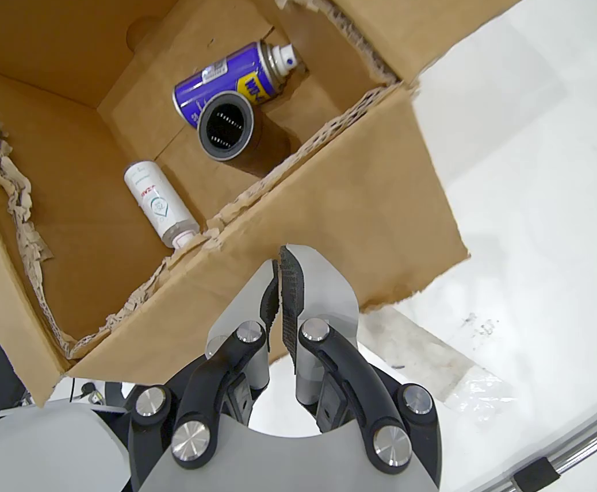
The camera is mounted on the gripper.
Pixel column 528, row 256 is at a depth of 8 in.
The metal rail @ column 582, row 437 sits 8 in from the camera.
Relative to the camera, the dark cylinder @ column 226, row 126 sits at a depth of 8 in.
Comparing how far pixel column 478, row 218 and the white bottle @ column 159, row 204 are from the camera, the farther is the white bottle @ column 159, row 204.
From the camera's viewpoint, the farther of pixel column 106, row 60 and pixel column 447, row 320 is pixel column 106, row 60.
